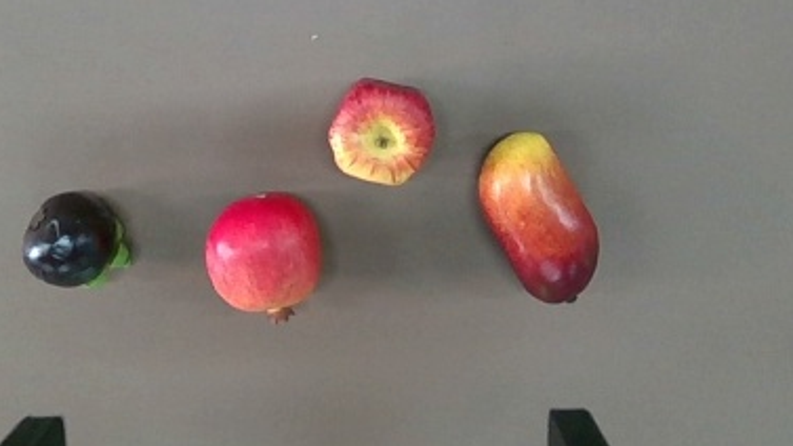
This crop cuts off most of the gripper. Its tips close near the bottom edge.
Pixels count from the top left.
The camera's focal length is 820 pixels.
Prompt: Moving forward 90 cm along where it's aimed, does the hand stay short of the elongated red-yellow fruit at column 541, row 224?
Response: no

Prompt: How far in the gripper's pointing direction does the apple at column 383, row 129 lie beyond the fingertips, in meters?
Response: roughly 0.342 m

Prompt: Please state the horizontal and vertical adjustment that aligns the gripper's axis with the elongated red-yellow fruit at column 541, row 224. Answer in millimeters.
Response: right 123 mm, then down 34 mm

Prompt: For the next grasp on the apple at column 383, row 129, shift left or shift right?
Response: right

